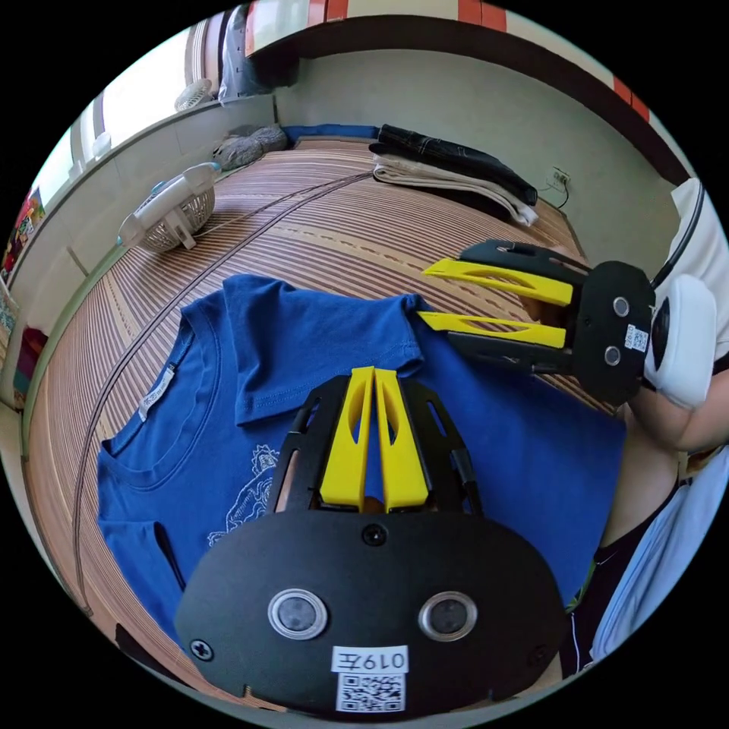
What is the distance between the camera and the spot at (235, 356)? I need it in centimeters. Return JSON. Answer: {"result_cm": 25.2}
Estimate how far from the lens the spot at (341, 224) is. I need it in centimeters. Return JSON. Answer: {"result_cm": 40.7}
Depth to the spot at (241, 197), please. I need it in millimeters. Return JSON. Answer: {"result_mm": 549}
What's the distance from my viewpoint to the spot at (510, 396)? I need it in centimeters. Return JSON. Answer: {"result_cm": 24.5}
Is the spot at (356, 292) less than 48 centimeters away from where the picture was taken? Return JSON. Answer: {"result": true}
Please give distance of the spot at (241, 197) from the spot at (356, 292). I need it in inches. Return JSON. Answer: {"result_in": 28.5}
